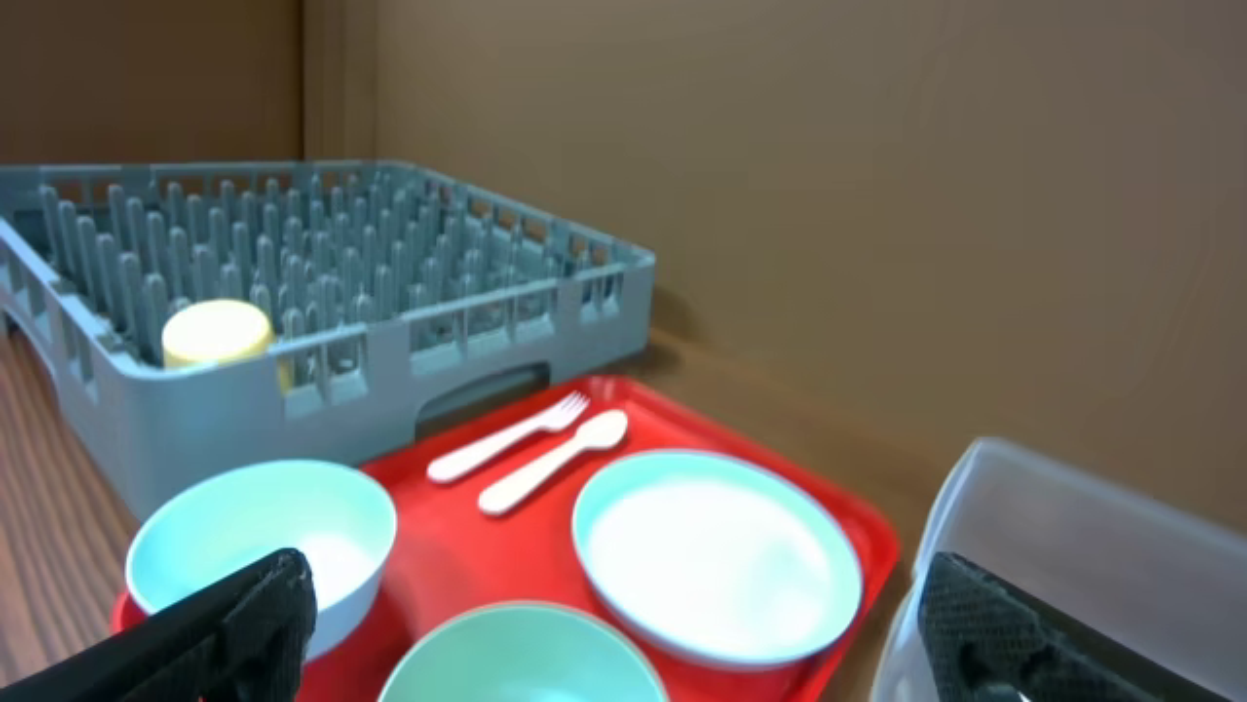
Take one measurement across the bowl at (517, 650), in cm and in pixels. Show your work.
Actual size ≈ 9.9 cm
Opposite edges: (410, 652), (640, 652)
Size in pixels = 640 - 410 = 230 px
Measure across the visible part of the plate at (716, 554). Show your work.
Actual size ≈ 18.2 cm
Opposite edges: (580, 492), (849, 626)
Size in pixels = sqrt((849 - 580)^2 + (626 - 492)^2) = 301 px
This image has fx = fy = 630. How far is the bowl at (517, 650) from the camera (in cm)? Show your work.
Distance = focal length * actual size / size in pixels = 630 * 9.9 / 230 = 27.1 cm
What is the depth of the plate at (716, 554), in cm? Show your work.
Distance = focal length * actual size / size in pixels = 630 * 18.2 / 301 = 38.1 cm
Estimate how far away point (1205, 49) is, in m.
0.430
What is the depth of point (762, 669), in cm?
33.1
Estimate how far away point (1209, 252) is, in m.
0.451
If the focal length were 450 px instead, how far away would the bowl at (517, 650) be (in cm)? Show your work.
Distance = focal length * actual size / size in pixels = 450 * 9.9 / 230 = 19.4 cm
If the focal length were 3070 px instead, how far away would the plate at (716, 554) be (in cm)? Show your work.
Distance = focal length * actual size / size in pixels = 3070 * 18.2 / 301 = 185.6 cm
